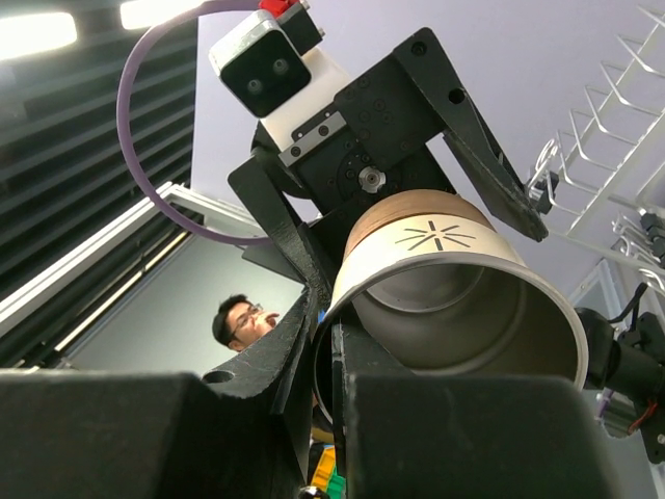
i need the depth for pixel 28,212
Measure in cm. About 237.0 cm.
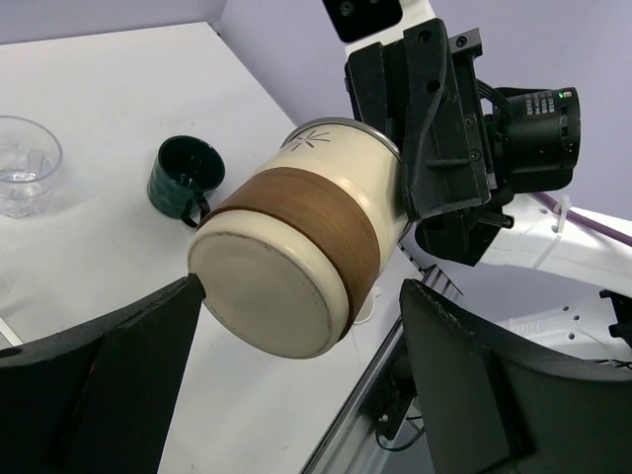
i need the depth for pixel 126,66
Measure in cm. About 62.8 cm.
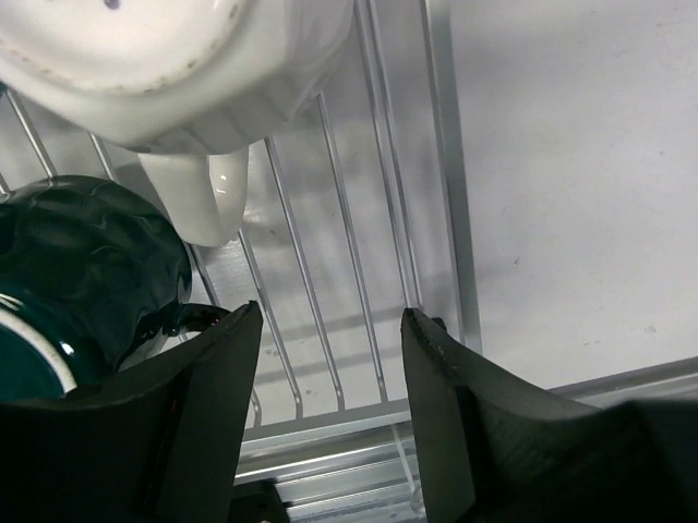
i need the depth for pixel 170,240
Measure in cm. About 18.4 cm.
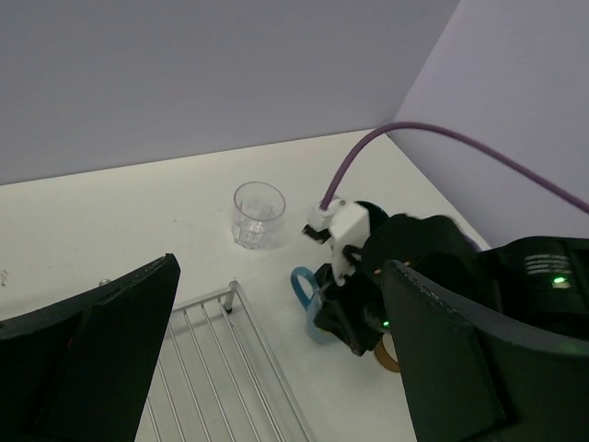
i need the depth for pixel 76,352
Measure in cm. About 8.2 cm.
